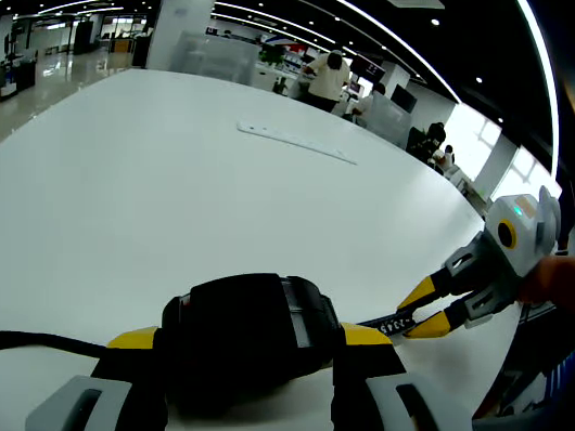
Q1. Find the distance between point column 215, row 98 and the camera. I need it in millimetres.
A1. 501 mm

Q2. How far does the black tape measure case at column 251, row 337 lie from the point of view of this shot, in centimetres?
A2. 6.9 cm

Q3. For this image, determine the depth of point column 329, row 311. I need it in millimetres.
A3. 96 mm

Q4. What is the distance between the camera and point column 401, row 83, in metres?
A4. 5.230 m

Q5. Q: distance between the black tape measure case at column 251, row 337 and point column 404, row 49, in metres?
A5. 6.334 m

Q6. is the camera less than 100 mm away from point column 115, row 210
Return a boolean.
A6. false

